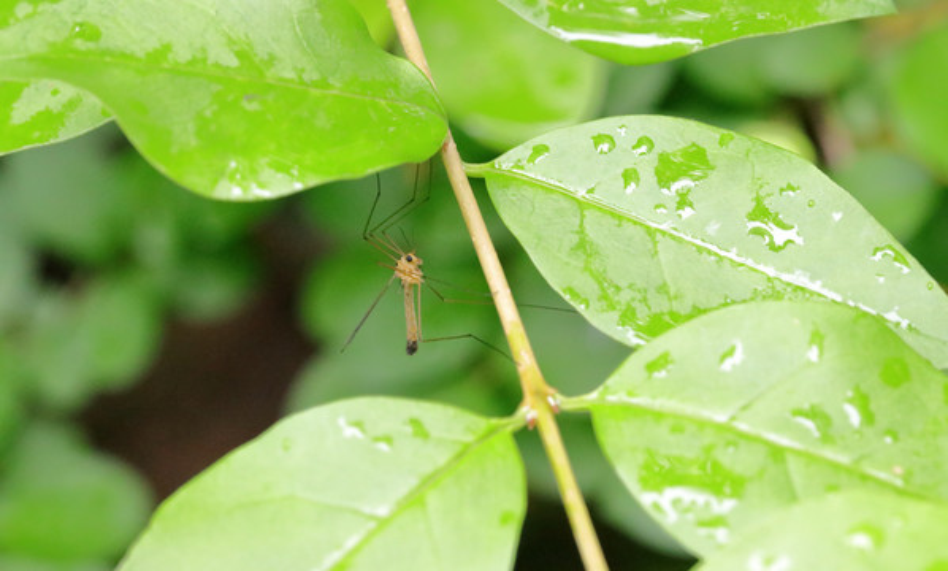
[request] which one closer to camera, the crane fly near (x=409, y=273) or the spot at pixel (x=655, y=30)?
[reply] spot at pixel (x=655, y=30)
[request] Find the distance between the spot at pixel (x=614, y=168) and the camera. (in centimeters)
[reply] 11.3
[request] What's the depth of the spot at pixel (x=398, y=457) in this frame (centimeters)?
[reply] 10.4
[request] Find the depth of the spot at pixel (x=915, y=481). (in centimeters)
[reply] 10.1
